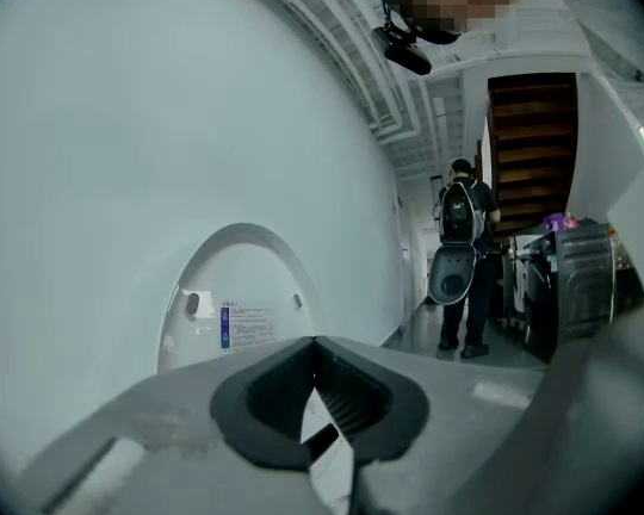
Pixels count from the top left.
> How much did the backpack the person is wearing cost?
I can't tell its price from the photo.
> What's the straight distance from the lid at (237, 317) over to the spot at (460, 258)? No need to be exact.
About 140cm.
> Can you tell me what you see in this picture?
Your gripper is in front of a raised white lid with a label on it, while a person in dark clothes with a backpack stands farther back near a wooden staircase.
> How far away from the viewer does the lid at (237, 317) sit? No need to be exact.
About 33cm.
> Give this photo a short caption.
Gripper facing a raised toilet lid
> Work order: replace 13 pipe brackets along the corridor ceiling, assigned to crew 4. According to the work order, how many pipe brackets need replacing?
13 pipe brackets
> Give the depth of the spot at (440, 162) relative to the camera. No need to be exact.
About 228cm.
